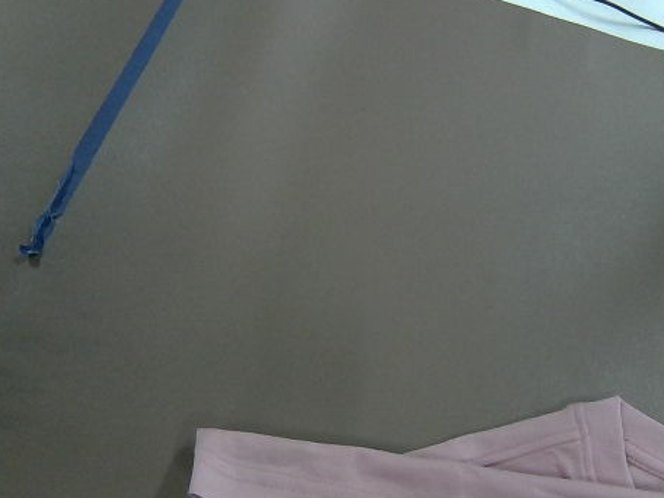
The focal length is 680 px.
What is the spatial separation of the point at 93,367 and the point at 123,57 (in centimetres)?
17.3

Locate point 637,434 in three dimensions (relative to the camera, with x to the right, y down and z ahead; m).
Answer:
(0.139, 0.085, 0.296)

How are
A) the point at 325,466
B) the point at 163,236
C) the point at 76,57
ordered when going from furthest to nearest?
the point at 76,57 → the point at 163,236 → the point at 325,466

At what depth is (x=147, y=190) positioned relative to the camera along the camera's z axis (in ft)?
1.10

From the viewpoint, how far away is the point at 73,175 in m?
0.34

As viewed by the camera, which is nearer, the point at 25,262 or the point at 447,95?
the point at 25,262

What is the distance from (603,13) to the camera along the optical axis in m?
0.59

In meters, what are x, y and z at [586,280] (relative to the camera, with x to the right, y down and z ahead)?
(0.128, 0.016, 0.334)

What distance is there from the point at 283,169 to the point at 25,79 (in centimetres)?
13.8

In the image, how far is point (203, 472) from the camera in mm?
269

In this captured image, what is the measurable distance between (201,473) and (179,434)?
2.0 cm

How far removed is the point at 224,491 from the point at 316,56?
0.24m

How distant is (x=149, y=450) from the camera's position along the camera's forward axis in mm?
275

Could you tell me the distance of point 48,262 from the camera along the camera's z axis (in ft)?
1.02

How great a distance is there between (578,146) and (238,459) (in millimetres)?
250

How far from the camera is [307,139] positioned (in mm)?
360

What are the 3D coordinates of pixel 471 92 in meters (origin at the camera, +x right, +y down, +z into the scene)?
(0.080, -0.089, 0.388)

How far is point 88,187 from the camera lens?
332 mm

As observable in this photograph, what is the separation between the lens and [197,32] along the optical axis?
1.269 feet

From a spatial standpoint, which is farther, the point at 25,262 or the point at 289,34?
the point at 289,34

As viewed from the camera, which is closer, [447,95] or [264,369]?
[264,369]

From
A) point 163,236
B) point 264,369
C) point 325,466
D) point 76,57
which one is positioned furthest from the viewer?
point 76,57

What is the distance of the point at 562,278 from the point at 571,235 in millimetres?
28
